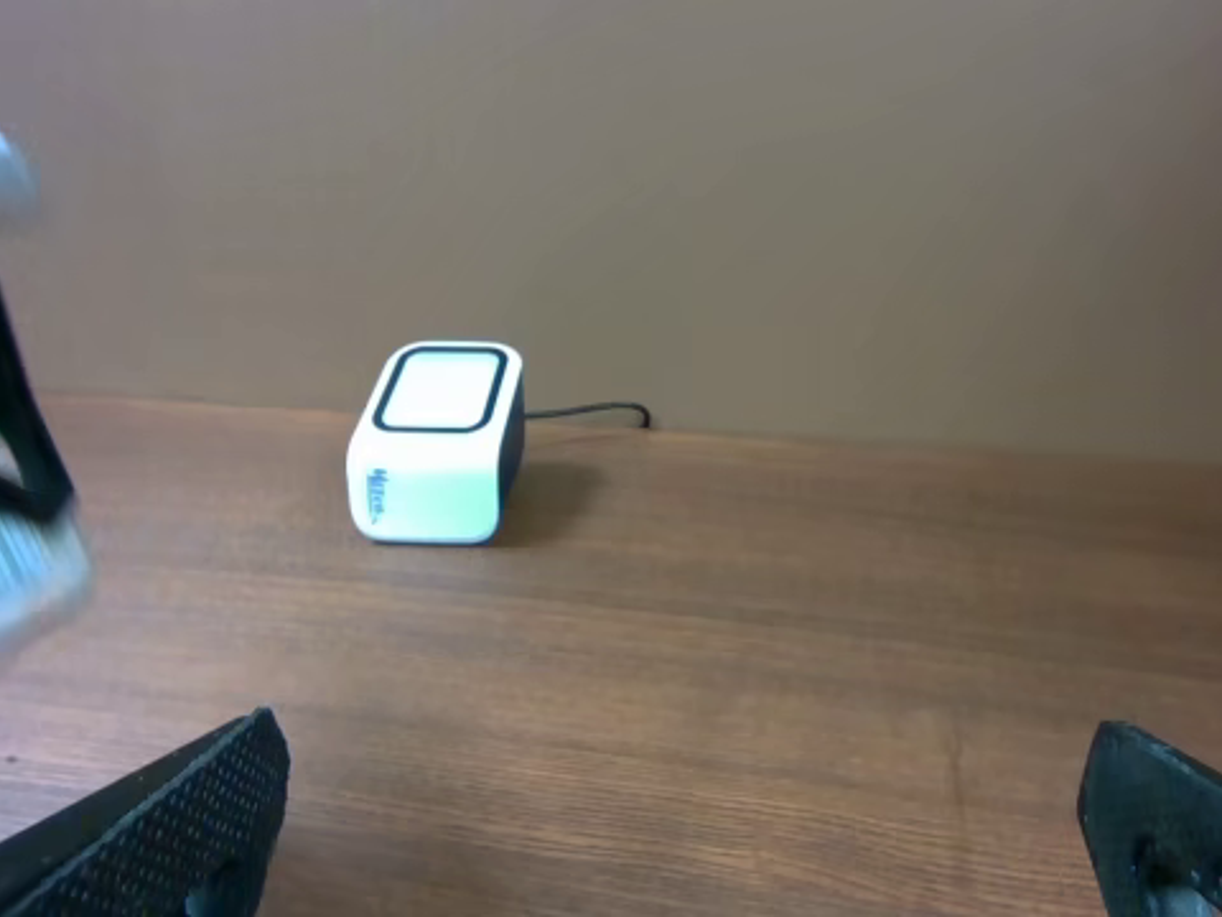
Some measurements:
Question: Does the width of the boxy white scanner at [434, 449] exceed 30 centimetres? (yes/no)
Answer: No

